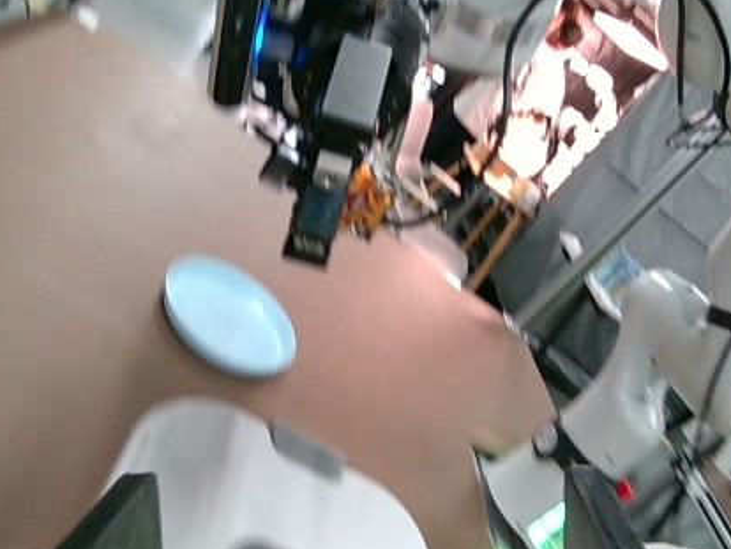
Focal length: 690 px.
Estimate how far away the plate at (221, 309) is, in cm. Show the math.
Physical size ≈ 19.4 cm
Edges: (172, 262), (282, 371)
Size in pixels = sqrt((282 - 172)^2 + (371 - 262)^2) = 155 px
Depth = focal length * physical size / size in pixels = 690 * 19.4 / 155 = 86.4 cm
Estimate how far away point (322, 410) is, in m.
0.84
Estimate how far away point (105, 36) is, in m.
1.34
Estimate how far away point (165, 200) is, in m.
1.00
